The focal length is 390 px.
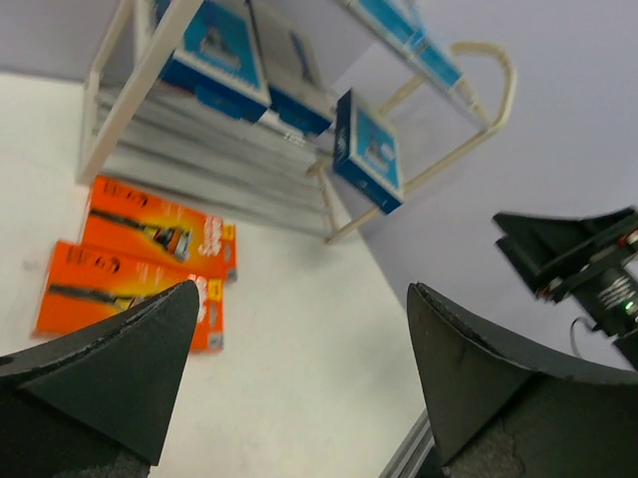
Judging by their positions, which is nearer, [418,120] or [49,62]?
[49,62]

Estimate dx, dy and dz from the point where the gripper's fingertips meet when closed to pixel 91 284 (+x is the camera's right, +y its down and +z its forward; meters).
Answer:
(-0.229, 0.025, 0.254)

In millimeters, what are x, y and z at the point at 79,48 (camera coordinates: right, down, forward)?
(-305, -251, 497)

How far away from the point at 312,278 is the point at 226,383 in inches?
10.30

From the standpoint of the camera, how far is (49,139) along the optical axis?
0.473 metres

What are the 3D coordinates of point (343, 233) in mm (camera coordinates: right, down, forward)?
(51, -19, 754)

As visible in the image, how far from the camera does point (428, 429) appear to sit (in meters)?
0.695

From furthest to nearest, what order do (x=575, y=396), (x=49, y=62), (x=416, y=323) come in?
(x=49, y=62) > (x=416, y=323) > (x=575, y=396)

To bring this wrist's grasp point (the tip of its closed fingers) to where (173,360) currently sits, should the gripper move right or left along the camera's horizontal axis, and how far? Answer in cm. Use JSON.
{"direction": "left", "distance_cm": 4.0}

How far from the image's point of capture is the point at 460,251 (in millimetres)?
824

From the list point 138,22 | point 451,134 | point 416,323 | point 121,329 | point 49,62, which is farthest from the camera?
point 451,134

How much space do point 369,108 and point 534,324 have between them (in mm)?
530

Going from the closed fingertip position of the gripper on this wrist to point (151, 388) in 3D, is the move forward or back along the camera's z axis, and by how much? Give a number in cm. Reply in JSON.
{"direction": "back", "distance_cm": 4.3}

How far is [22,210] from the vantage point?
0.414 metres

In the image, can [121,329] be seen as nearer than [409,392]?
Yes

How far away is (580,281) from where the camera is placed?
1.240ft

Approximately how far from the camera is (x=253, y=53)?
17.92 inches

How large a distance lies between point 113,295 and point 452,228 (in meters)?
0.654

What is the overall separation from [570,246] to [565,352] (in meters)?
0.485

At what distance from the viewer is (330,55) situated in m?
0.810

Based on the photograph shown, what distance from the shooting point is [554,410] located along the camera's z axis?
0.057m

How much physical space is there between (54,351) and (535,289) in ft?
1.531

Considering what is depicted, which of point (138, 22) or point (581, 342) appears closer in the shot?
point (138, 22)

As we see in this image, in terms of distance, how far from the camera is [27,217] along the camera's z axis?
0.414m

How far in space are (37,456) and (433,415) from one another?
0.322 feet

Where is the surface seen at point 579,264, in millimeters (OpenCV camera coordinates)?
(261, 21, 385)

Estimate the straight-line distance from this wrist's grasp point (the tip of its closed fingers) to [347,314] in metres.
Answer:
0.578
